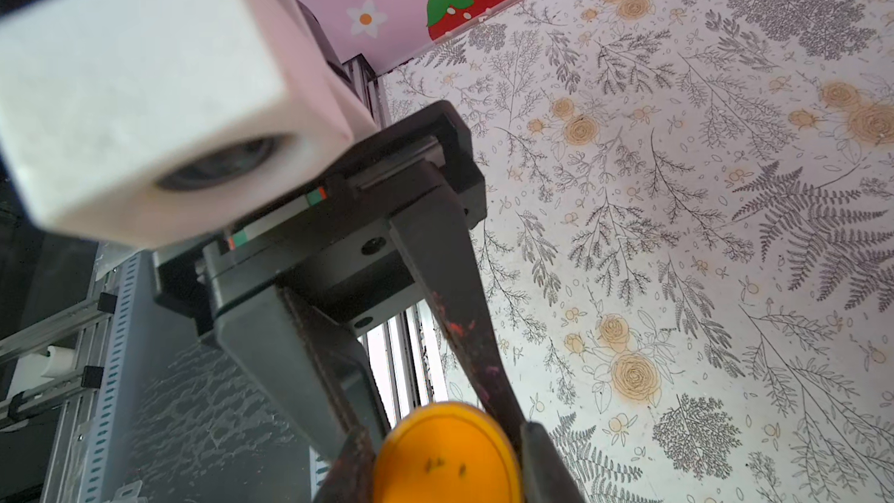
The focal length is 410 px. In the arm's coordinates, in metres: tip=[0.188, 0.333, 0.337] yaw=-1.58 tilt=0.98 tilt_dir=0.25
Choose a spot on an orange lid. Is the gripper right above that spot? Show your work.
Orange lid: at (449, 497)
Where the gripper would land: (447, 452)
Gap right in the image ≈ 0.004 m
Gap up in the image ≈ -0.008 m
Image right, in the arm's axes = (cos(yaw), sin(yaw)) = (cos(-1.58), sin(-1.58)) = (-0.009, -1.000)
Image up, in the arm's axes = (-sin(yaw), cos(yaw)) = (1.000, -0.009)
Move = gap right × image right + gap up × image up = 0.004 × (-0.009, -1.000) + (-0.008) × (1.000, -0.009) = (-0.008, -0.004) m
Target = tip + move = (0.188, 0.333) + (-0.008, -0.004) = (0.180, 0.329) m
Distance to move = √((-0.008)² + (-0.004)²) = 0.009 m
Lined up (within 0.02 m)? 0.009 < 0.02, so yes
